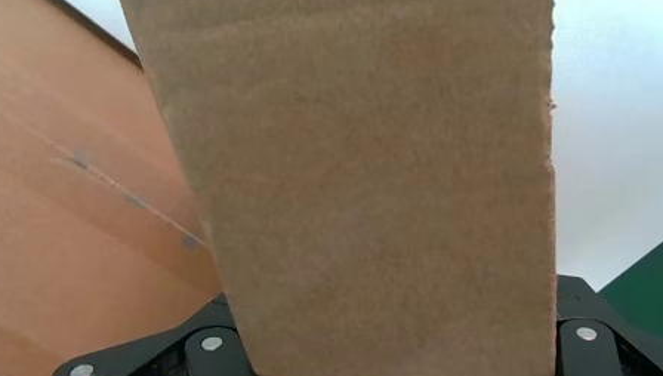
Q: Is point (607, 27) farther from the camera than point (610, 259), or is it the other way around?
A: Point (610, 259)
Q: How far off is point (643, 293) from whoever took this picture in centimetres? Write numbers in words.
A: One hundred fourteen centimetres
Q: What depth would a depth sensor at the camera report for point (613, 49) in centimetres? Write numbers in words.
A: Thirty-one centimetres
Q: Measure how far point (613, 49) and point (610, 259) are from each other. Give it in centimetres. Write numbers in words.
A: Thirteen centimetres
